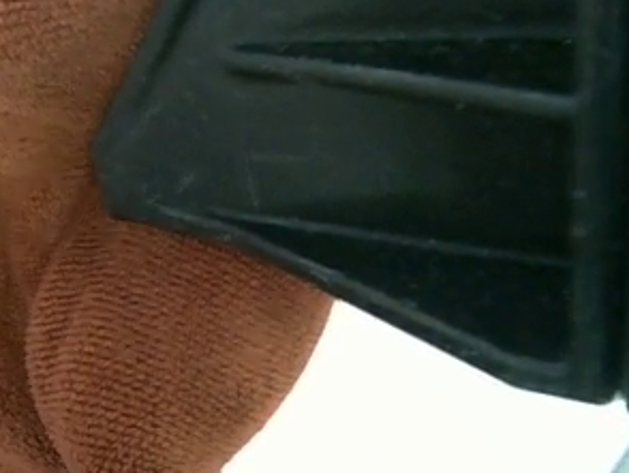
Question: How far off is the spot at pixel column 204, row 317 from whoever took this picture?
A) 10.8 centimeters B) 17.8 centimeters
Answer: A

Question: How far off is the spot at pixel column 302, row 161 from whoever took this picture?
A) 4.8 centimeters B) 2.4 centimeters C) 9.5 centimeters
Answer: C

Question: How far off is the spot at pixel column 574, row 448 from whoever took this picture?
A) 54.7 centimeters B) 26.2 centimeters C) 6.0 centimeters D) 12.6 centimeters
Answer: B

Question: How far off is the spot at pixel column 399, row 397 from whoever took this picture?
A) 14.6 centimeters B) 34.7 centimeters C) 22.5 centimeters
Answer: C

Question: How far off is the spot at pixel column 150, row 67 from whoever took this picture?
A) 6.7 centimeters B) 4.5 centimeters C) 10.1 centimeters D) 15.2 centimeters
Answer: C

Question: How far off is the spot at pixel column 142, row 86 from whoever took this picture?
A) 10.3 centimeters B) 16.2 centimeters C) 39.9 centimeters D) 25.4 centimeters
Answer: A

